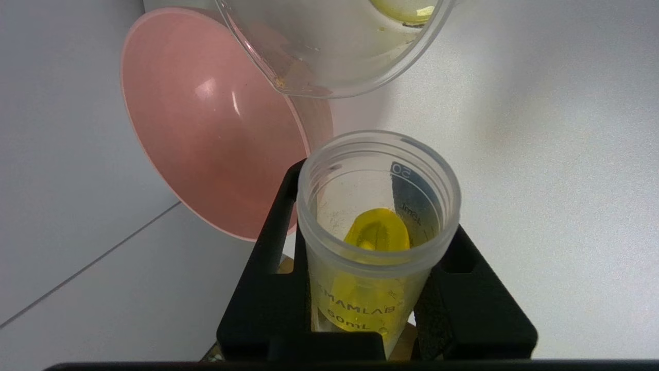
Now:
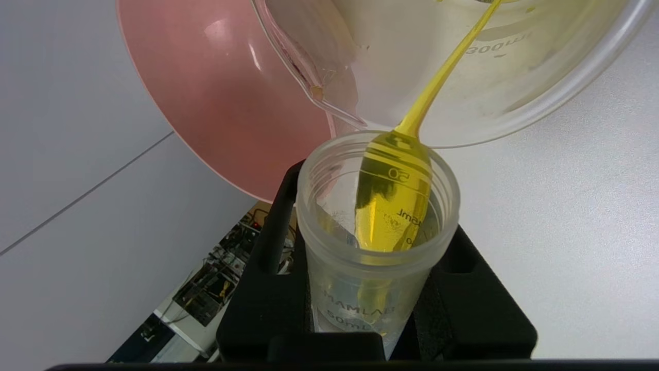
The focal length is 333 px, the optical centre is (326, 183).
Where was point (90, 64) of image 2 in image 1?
[93, 136]
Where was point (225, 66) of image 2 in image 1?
[214, 124]
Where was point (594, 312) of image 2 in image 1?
[616, 326]
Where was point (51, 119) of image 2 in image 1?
[51, 187]
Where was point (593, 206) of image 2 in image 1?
[570, 198]
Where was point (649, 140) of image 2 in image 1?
[593, 121]
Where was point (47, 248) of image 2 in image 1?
[27, 331]
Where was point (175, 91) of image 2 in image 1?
[168, 146]
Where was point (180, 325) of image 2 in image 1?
out of view
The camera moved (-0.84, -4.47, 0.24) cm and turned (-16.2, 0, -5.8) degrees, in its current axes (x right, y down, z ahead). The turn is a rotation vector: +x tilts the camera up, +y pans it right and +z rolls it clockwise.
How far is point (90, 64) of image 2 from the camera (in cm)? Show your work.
Match in image 1: (93, 136)
Lens distortion: small
Without the rotation = (93, 136) rotated by (16.2, 0, 5.8) degrees = (82, 6)
Disparity in y = 6 - 64 = -58 px
Pixels from centre = 6 - 183 = -177 px
Depth = (focal length * move down - pixels from centre * move ahead) / disparity = (333 * (-4.47) - (-177) * 0.24) / (-58) = (-1488.51 - (-42.48)) / (-58) = -1446.03 / (-58) = 24.9 cm
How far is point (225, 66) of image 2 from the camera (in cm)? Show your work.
Match in image 1: (214, 124)
Lens distortion: small
Without the rotation = (214, 124) rotated by (16.2, 0, 5.8) degrees = (215, 6)
Disparity in y = 6 - 66 = -60 px
Pixels from centre = 6 - 183 = -177 px
Depth = (focal length * move down - pixels from centre * move ahead) / disparity = (333 * (-4.47) - (-177) * 0.24) / (-60) = (-1488.51 - (-42.48)) / (-60) = -1446.03 / (-60) = 24.1 cm
